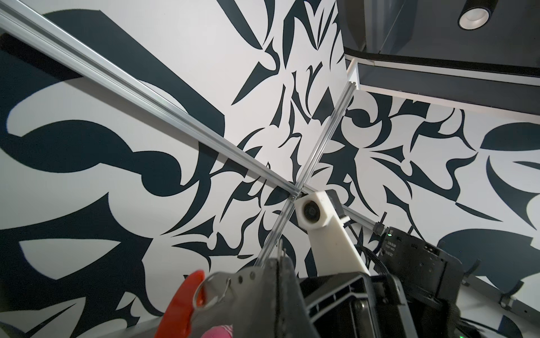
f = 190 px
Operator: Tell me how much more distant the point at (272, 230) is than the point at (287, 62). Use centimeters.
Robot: 29 cm
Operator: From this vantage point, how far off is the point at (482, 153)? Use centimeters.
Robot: 60 cm
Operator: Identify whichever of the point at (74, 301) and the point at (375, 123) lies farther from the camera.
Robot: the point at (375, 123)
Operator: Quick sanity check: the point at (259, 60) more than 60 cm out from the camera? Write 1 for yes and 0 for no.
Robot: 0
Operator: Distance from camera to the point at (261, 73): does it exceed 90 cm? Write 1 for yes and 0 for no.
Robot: 0
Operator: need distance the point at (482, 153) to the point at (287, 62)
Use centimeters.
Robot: 68 cm
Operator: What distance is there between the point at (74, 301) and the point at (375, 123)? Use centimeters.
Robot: 96 cm
